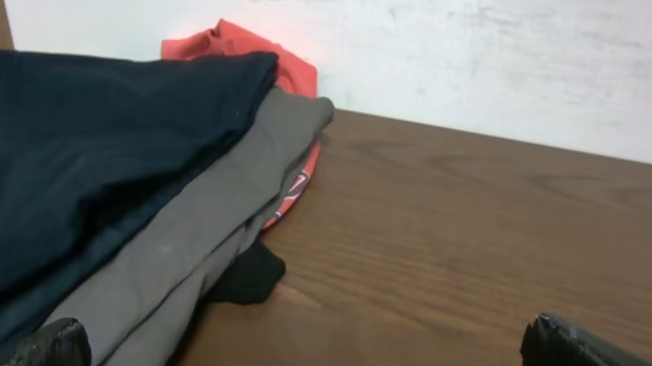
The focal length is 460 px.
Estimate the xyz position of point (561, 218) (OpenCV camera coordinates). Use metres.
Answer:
(0.231, 0.035, 0.463)

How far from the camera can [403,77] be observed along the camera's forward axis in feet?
1.940

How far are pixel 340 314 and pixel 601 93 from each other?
451mm

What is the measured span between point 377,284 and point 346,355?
0.072 metres

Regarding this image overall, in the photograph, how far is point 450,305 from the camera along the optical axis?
0.344m

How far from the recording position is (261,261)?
0.332 meters

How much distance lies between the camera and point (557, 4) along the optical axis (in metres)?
0.525

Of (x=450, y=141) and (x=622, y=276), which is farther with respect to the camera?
(x=450, y=141)

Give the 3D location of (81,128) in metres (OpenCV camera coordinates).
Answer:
(-0.220, -0.049, 0.405)

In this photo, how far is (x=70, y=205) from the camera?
0.834 feet

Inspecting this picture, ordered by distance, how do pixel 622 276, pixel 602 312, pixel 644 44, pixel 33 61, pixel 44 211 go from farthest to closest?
pixel 644 44
pixel 33 61
pixel 622 276
pixel 602 312
pixel 44 211

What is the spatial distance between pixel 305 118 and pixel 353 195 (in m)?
0.093

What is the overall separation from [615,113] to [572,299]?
319 millimetres

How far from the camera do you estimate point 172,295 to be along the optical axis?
0.883ft

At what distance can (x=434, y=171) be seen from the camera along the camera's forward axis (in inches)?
20.19

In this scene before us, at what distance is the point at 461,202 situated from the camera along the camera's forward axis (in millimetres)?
465

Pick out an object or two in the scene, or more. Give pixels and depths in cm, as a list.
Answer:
- red-orange garment [296, 73]: 55.8 cm
- navy garment [20, 177]: 30.6 cm
- grey garment [200, 234]: 31.0 cm

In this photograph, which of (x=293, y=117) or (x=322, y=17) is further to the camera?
(x=322, y=17)
